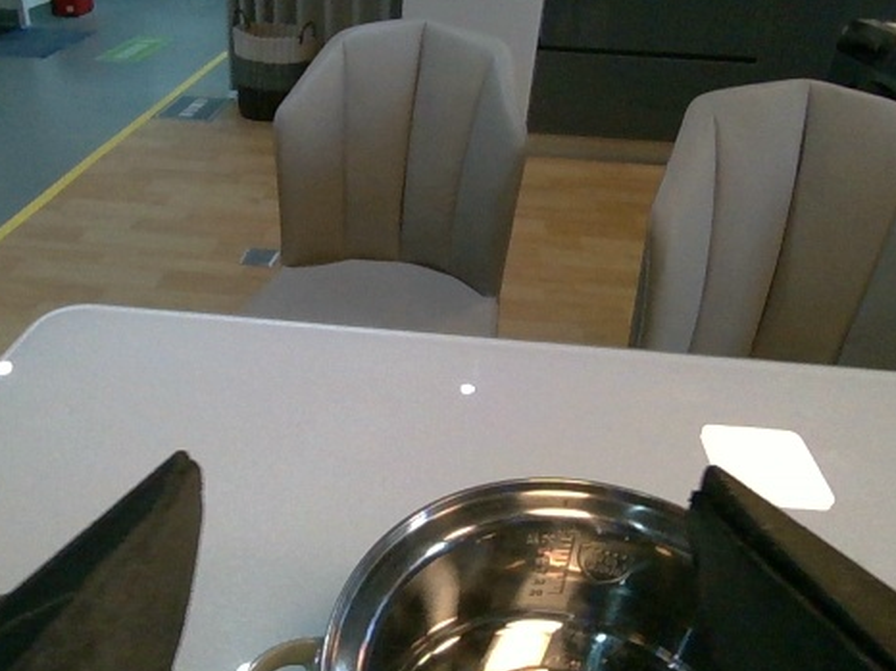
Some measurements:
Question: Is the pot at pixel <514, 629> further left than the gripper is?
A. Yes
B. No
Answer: B.

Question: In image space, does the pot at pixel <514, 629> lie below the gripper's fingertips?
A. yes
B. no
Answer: A.

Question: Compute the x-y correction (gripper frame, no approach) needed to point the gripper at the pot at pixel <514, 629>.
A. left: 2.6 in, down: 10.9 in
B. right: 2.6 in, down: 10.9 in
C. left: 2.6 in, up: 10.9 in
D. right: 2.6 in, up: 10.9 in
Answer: B.

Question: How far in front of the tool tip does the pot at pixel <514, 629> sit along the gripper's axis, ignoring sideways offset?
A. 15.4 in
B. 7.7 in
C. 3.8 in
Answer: B.

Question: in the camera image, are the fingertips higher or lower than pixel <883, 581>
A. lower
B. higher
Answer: B.

